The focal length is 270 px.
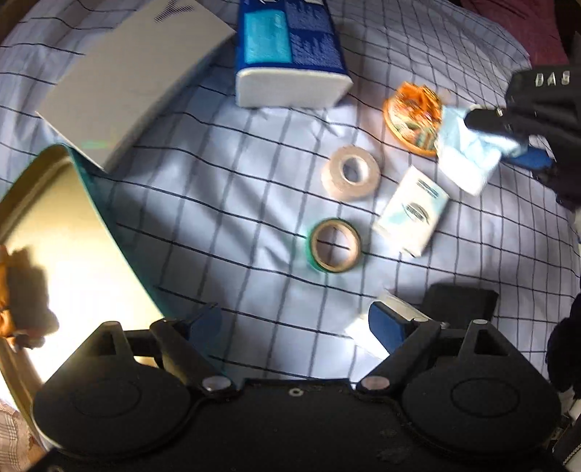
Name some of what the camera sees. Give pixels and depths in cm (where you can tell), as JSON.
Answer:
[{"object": "gold tray", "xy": [55, 225]}, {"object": "small tissue packet", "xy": [412, 214], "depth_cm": 23.2}]

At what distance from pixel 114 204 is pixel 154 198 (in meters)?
0.042

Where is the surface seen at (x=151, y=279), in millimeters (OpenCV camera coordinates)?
(-122, 32, 202)

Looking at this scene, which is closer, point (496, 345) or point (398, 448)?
point (398, 448)

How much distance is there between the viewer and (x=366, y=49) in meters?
0.276

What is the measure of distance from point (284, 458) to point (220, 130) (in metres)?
0.252

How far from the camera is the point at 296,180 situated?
0.806 ft

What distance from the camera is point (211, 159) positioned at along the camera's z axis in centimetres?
22.9

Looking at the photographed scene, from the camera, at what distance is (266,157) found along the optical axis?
24.2cm

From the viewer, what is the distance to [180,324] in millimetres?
96

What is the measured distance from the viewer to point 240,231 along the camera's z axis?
0.741 feet

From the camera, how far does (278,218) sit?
0.238m

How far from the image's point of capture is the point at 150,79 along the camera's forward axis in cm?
17.3

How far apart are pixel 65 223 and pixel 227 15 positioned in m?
0.309

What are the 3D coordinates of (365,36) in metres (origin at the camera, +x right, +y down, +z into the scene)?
(0.091, -0.275, 0.282)

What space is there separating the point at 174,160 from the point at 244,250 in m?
0.100

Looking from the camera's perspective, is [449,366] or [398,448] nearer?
[398,448]

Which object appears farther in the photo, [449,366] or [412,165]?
[412,165]
